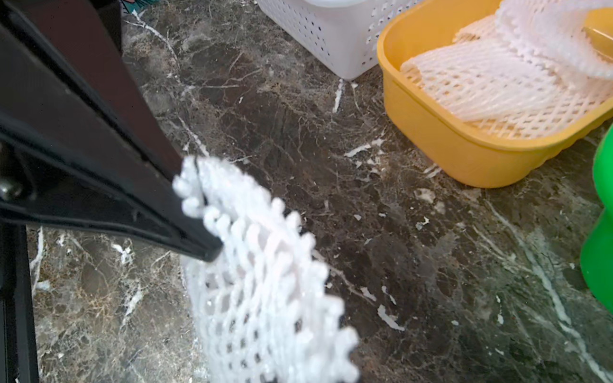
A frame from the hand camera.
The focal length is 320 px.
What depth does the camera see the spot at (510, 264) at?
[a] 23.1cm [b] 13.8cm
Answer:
[a] 23.1cm
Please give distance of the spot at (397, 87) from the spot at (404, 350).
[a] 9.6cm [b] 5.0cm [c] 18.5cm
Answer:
[c] 18.5cm
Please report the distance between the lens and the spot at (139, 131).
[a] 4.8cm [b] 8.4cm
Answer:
[b] 8.4cm
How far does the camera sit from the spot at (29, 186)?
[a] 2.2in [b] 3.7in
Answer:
[b] 3.7in
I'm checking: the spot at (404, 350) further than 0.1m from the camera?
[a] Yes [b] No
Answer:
[a] Yes
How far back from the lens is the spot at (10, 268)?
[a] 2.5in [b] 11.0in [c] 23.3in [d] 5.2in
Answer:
[b] 11.0in
